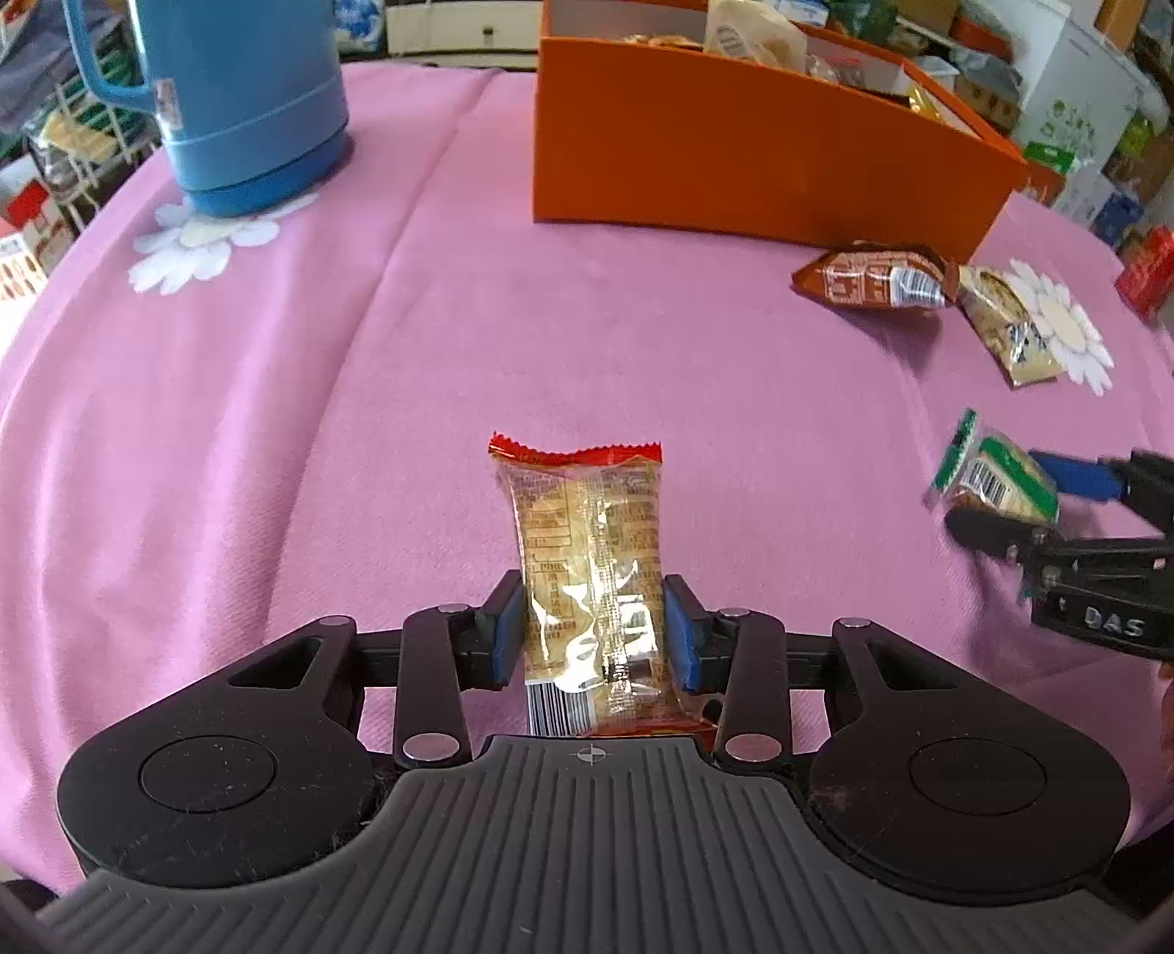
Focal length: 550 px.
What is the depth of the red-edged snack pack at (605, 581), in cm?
13.8
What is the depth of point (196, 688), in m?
0.060
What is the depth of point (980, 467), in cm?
19.3
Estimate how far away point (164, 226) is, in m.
0.253
